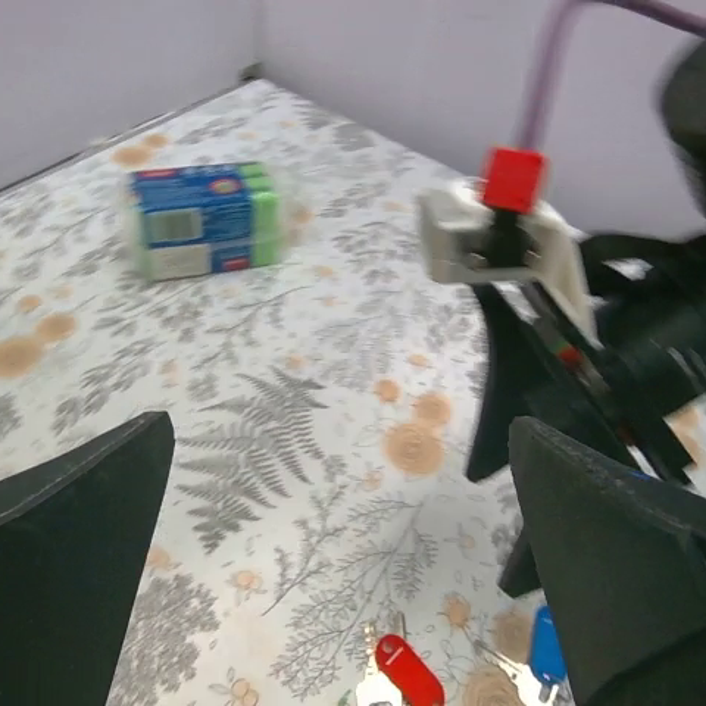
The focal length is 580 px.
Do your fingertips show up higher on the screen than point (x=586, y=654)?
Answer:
yes
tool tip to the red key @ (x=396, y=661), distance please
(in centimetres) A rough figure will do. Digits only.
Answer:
24
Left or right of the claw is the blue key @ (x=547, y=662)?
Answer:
right
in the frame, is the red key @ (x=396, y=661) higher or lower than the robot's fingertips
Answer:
lower
